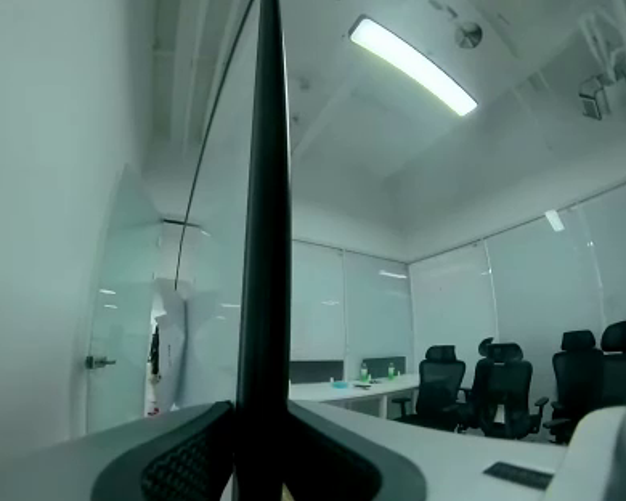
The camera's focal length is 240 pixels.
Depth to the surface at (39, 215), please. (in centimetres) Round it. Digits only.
52
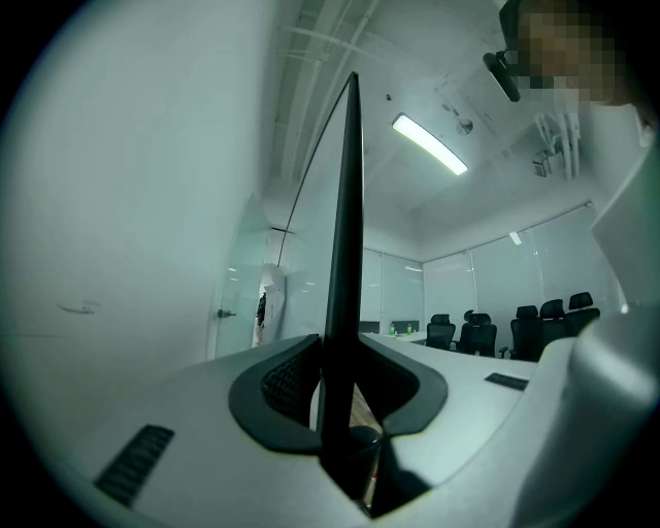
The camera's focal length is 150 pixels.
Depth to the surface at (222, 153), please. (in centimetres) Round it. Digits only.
80
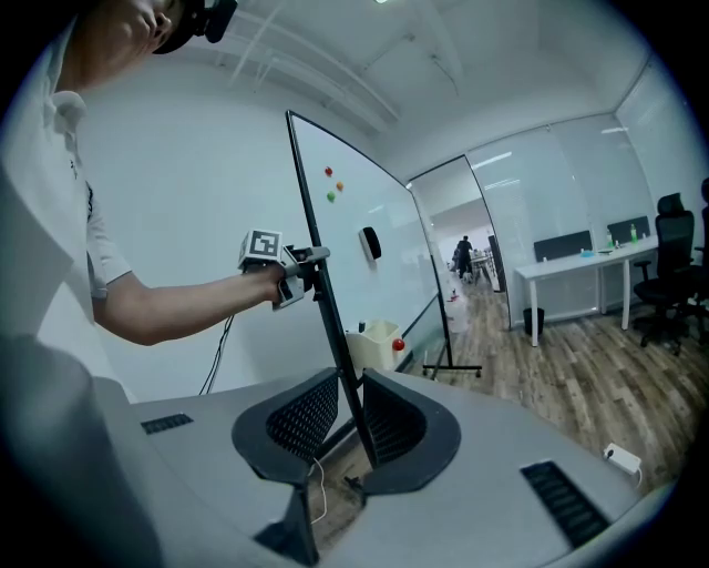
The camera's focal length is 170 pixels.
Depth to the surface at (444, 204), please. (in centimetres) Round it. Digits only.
205
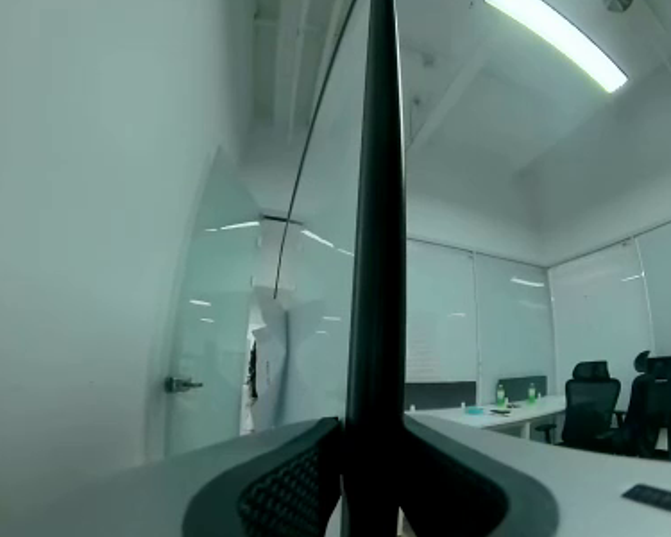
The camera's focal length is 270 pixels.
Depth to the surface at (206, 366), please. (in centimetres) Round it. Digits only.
144
